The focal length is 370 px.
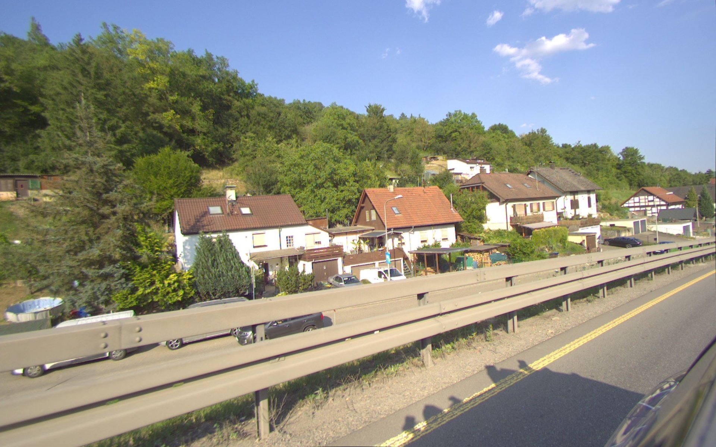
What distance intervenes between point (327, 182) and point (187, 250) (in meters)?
20.2

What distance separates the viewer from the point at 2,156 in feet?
146

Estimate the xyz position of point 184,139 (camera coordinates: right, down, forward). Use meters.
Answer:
(-26.68, -12.21, 58.63)

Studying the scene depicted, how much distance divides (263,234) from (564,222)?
4619 centimetres

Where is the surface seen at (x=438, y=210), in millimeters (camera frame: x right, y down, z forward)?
(9938, -957, 43023)

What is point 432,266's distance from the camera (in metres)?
37.8

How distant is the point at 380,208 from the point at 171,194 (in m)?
22.1

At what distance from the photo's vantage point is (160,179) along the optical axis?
3728cm

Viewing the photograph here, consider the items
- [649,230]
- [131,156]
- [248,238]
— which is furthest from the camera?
[649,230]

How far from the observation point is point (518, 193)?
157 ft

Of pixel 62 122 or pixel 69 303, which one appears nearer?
pixel 69 303

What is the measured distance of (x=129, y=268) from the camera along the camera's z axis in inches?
818

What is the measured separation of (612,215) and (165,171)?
77441 mm

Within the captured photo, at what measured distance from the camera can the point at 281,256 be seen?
3408 cm

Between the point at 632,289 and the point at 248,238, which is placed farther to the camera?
the point at 248,238

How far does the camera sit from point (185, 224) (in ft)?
100

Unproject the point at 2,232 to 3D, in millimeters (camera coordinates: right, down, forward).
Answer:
(-29881, 1064, 31550)

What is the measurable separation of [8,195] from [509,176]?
60.1 meters

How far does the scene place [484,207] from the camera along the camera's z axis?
150ft

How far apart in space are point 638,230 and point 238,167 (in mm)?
67466

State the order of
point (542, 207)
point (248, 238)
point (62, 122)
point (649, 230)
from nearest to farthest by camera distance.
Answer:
1. point (248, 238)
2. point (62, 122)
3. point (542, 207)
4. point (649, 230)

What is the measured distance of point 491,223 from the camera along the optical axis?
160 feet

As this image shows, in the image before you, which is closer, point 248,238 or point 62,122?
point 248,238
